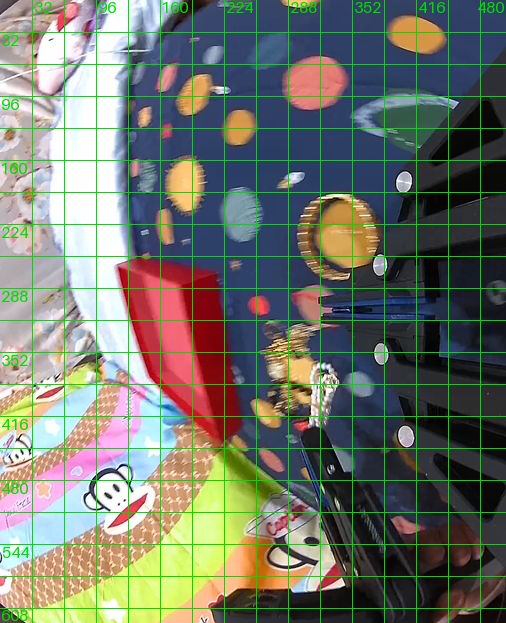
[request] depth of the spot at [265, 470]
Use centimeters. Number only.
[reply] 39.3
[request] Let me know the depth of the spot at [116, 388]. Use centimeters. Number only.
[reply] 69.1
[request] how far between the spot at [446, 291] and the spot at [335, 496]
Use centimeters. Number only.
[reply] 13.2
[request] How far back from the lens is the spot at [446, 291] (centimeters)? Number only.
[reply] 12.5
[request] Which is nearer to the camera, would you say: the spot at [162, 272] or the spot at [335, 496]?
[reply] spot at [335, 496]
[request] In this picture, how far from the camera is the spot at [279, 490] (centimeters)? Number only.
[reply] 38.7
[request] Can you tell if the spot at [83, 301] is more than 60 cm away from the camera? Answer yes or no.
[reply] Yes
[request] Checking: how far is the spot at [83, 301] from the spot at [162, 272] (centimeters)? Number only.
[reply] 87.4
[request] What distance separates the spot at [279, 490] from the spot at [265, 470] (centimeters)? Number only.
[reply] 5.0
